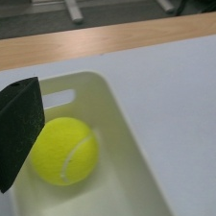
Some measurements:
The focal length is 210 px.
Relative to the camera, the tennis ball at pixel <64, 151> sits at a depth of 19.5 cm.
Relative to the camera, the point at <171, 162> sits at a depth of 25.4 cm.
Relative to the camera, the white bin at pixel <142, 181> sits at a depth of 17.3 cm.
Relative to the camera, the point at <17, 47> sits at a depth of 37.9 cm.
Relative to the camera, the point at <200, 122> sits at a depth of 29.1 cm.
